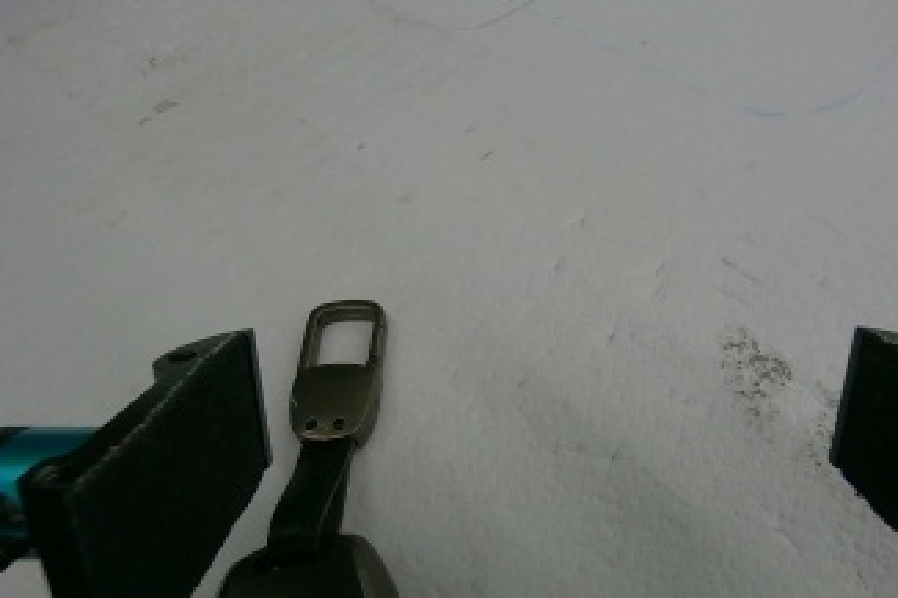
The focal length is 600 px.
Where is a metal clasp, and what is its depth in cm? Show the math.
Pixel: (337, 389)
Edge pixels: (299, 367), (379, 374)
Size in pixels = √((379 − 299)² + (374 − 367)²) = 80 px
True size ≈ 2.1 cm
Depth = focal length × true size ÷ size in pixels = 600 × 2.1 ÷ 80 = 15.8 cm
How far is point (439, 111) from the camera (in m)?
0.21
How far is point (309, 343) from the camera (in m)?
0.16
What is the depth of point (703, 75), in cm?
22.1
